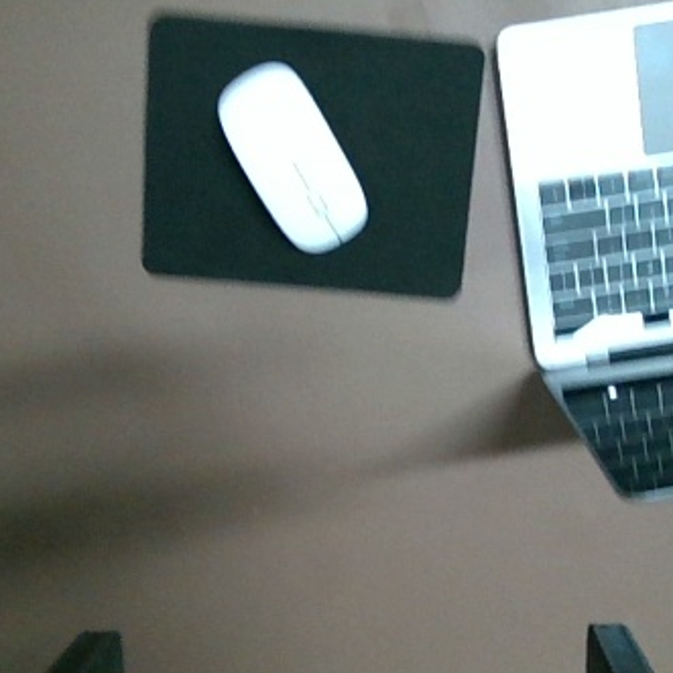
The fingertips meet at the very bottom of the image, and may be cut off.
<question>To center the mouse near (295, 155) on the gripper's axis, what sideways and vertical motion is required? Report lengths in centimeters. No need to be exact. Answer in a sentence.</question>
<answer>The sideways and vertical offset from the gripper's axis to the mouse near (295, 155) is 6 centimeters to the left and 15 centimeters up.</answer>
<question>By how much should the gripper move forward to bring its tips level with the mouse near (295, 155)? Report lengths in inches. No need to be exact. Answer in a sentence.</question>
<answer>Along the tool axis, the mouse near (295, 155) sits beyond the tool tip by 13 inches.</answer>
